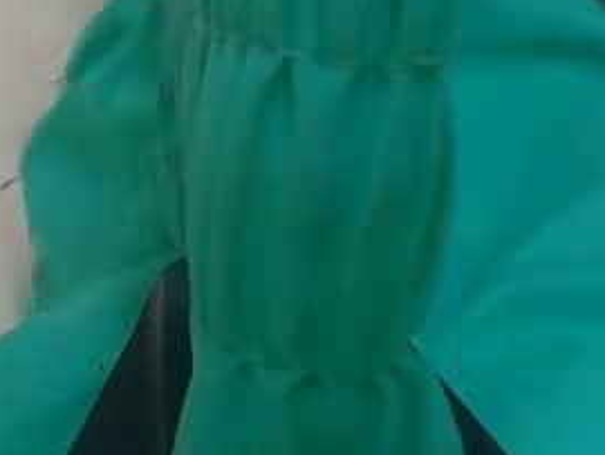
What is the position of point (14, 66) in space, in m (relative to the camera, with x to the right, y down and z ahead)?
(-0.088, -0.049, 0.259)

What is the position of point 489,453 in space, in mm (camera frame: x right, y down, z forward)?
(13, 17, 68)

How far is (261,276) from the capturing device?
61mm

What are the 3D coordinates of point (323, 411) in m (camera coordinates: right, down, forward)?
(0.001, 0.012, 0.061)

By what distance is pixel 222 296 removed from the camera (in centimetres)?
6.2

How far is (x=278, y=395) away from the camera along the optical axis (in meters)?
0.061

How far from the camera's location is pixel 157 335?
0.230ft

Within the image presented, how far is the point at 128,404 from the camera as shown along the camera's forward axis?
6.6 centimetres

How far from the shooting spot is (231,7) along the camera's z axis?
0.195 feet

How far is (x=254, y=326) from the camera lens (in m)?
0.062

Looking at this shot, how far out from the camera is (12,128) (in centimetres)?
24.9

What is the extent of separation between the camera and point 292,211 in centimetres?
5.9
